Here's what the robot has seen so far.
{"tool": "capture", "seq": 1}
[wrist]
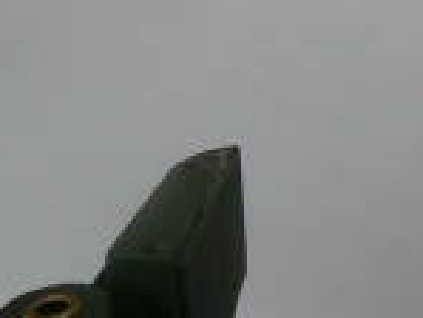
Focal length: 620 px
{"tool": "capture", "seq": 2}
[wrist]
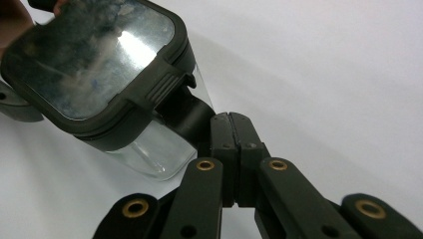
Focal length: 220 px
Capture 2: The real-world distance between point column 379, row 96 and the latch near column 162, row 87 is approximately 160 mm.
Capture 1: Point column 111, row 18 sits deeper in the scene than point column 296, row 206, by 89 mm.
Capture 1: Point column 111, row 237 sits 222 mm from the camera.
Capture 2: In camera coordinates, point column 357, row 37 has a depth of 189 mm.
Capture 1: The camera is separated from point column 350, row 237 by 194 mm.
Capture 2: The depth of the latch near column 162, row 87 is 89 mm.
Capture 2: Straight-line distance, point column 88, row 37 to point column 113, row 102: 43 mm.
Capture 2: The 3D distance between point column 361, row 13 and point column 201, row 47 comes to 155 mm.
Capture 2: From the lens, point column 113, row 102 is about 89 mm away.
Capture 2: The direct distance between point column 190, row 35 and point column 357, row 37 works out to 159 mm.
